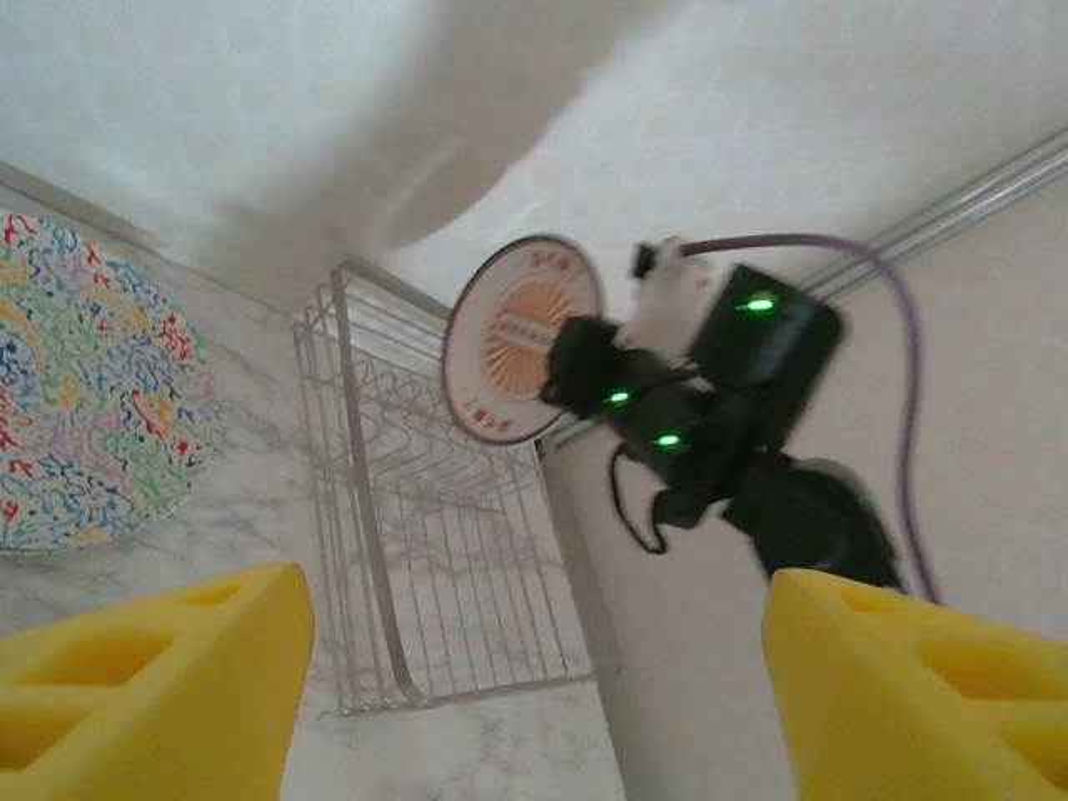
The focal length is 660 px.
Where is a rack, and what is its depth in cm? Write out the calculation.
Pixel: (446, 591)
Opposite edges: (393, 284), (463, 695)
Apparent size = √((463 - 393)² + (695 - 284)²) = 417 px
Physical size ≈ 41.5 cm
Distance = focal length × physical size / apparent size = 660 × 41.5 / 417 = 65.7 cm
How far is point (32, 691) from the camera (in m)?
0.061
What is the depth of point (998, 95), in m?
0.641
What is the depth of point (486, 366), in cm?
50.0
